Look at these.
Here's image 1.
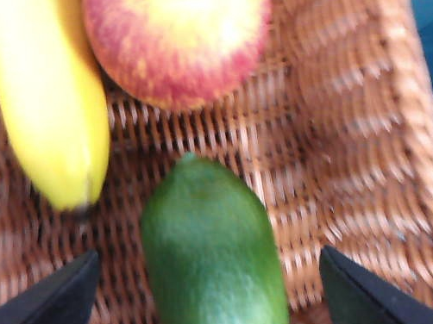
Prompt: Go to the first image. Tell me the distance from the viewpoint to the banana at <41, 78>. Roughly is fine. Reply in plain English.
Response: The distance from the camera to the banana at <41, 78> is 15 cm.

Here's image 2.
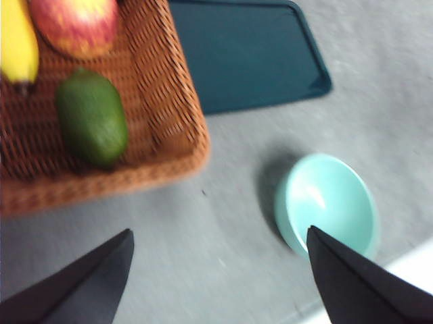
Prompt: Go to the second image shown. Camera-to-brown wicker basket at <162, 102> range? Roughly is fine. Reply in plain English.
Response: In camera coordinates, the brown wicker basket at <162, 102> has a depth of 31 cm.

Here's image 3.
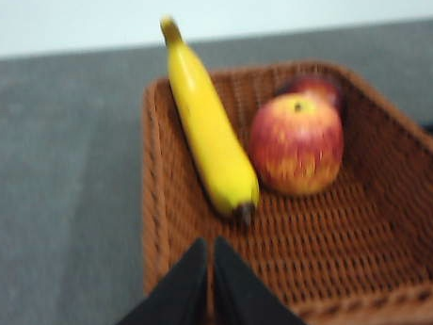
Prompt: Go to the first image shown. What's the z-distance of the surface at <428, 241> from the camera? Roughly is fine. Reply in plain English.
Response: The depth of the surface at <428, 241> is 15 cm.

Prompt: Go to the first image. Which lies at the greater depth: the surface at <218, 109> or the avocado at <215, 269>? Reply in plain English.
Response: Of the surface at <218, 109> and the avocado at <215, 269>, the more remote from the camera is the surface at <218, 109>.

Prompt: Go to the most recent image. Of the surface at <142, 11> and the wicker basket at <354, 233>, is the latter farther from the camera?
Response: no

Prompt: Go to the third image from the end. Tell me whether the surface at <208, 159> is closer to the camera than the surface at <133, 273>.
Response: yes

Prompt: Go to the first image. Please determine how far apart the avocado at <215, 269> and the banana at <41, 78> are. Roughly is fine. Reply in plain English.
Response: The real-world distance between the avocado at <215, 269> and the banana at <41, 78> is approximately 9 cm.

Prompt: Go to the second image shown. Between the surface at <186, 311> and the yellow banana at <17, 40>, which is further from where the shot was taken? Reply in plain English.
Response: Depth comparison of the yellow banana at <17, 40> and the surface at <186, 311>: the farther is the surface at <186, 311>.

